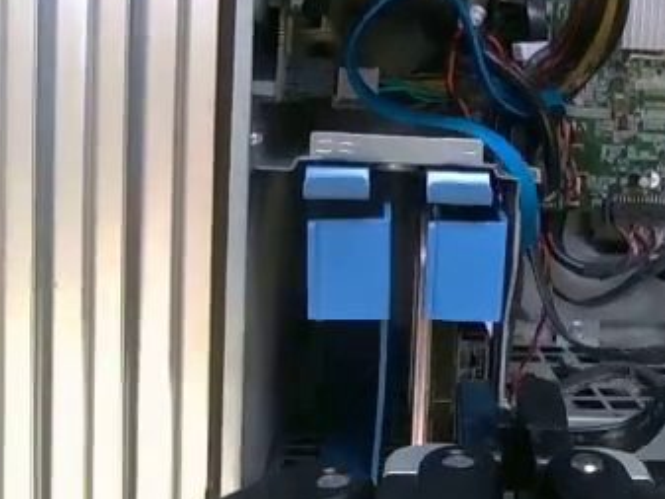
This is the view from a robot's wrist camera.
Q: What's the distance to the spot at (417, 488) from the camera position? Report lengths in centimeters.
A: 11.0 centimeters
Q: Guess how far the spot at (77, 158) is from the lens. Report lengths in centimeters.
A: 36.6 centimeters
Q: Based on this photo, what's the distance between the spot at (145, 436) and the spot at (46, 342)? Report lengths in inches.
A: 2.5 inches
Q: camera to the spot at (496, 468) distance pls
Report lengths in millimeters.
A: 116 millimeters
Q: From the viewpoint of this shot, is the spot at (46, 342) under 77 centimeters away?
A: yes
